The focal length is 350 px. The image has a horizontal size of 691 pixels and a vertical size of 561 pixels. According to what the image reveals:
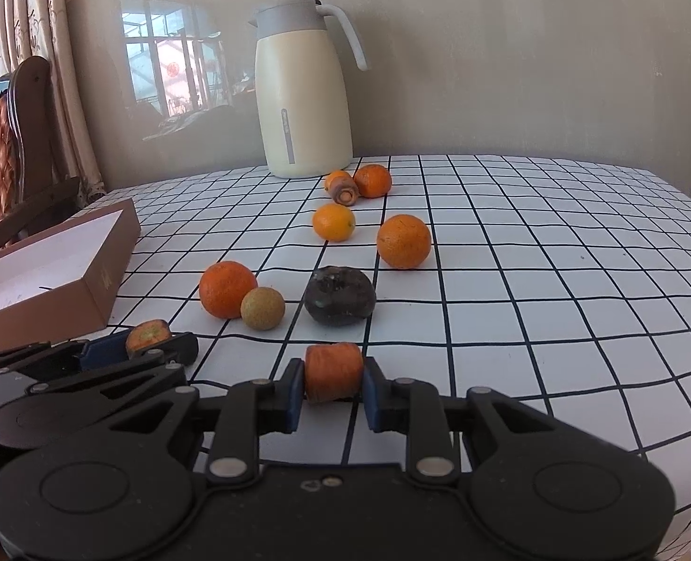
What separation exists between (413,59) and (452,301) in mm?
464

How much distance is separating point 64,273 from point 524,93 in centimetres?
73.0

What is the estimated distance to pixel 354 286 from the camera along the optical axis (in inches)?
8.12

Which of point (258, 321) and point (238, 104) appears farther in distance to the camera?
point (238, 104)

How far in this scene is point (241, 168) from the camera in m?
0.60

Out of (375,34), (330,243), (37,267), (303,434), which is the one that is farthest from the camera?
(375,34)

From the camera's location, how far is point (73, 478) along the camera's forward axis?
4.1 centimetres

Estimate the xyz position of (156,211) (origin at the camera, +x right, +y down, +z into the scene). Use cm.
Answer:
(-28.2, -10.5, 46.5)

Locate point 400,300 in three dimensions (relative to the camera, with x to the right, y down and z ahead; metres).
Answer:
(0.036, 0.013, 0.229)

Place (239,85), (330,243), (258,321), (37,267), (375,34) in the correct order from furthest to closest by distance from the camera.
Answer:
(239,85) > (375,34) > (37,267) > (330,243) > (258,321)

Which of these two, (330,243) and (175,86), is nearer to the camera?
(330,243)

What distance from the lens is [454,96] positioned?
0.51 meters

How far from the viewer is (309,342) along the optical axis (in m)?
0.20

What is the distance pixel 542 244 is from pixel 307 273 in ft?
0.66

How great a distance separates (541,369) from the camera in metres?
0.16

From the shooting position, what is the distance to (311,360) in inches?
5.42

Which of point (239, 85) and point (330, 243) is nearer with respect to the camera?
point (330, 243)

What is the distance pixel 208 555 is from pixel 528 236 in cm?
32.3

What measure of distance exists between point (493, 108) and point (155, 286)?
1.845 ft

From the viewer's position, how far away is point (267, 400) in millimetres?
97

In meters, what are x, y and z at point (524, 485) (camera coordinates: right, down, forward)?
(0.031, 0.035, 0.047)

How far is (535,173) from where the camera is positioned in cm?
43.6

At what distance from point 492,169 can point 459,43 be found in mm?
230
